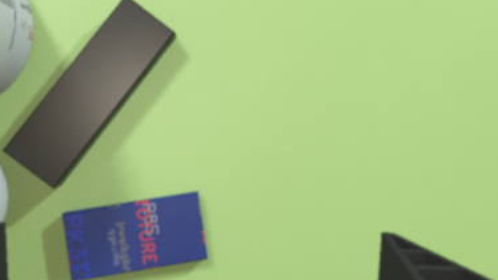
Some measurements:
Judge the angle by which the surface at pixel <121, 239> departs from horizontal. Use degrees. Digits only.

0

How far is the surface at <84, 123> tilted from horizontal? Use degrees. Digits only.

0

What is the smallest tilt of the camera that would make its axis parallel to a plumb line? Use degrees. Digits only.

5

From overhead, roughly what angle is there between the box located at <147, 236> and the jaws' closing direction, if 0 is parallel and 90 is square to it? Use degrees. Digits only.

10

